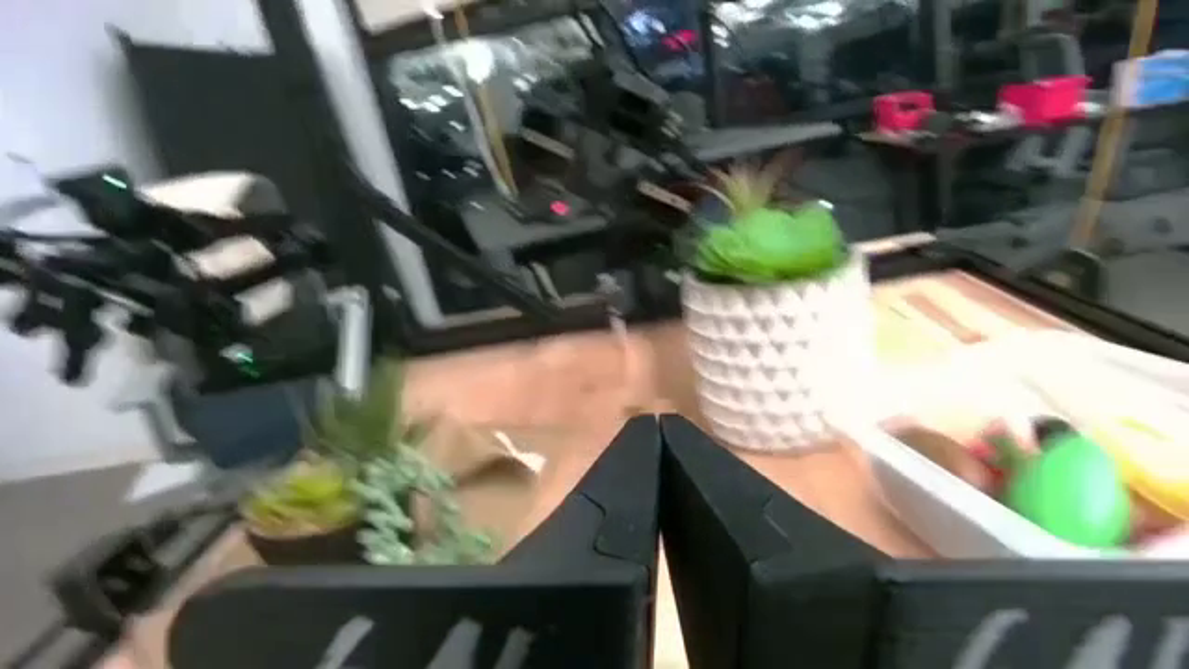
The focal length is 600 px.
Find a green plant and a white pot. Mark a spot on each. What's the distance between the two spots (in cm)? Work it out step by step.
Green plant: at (777, 244), depth: about 40.3 cm
White pot: at (783, 337), depth: about 39.9 cm
Difference across the image: about 6.2 cm
Depth difference = 40.3 - 39.9 = 0.4 cm
Total distance = sqrt(difference across the image^2 + depth difference^2) = sqrt(6.2^2 + 0.4^2) = 6.2 cm
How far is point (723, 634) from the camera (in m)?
0.07
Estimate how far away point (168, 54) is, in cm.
254.2
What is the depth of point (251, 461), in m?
1.42
